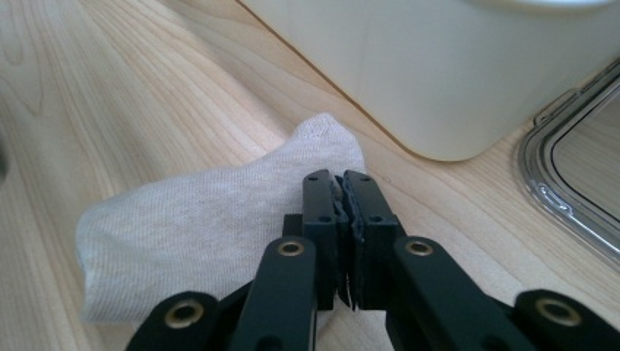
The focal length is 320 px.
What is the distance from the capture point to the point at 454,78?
10.6 centimetres

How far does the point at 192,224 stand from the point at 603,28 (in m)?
0.141

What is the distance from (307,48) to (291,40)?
0.016 meters

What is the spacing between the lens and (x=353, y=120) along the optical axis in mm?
159

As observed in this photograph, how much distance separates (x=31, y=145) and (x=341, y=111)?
0.147 metres

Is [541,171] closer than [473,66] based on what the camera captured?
No

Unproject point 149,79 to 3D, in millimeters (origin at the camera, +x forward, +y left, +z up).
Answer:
(173, 87, 52)

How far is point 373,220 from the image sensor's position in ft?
0.230

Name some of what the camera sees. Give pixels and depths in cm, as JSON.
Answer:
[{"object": "divided box", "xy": [452, 66], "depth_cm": 10.3}, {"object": "white sock", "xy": [212, 220], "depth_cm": 9.3}, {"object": "tabletop", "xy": [132, 94], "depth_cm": 16.7}]

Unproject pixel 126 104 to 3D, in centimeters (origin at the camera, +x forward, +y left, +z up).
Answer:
(16.2, 9.4, 3.6)

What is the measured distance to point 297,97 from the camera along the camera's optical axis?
0.550 feet

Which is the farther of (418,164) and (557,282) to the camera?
(418,164)

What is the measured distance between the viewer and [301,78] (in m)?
0.176

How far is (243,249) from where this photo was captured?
0.092 metres

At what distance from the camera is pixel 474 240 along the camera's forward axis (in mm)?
124

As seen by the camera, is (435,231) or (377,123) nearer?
(435,231)

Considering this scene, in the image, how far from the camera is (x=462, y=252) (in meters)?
0.121

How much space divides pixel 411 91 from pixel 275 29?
10.6 cm
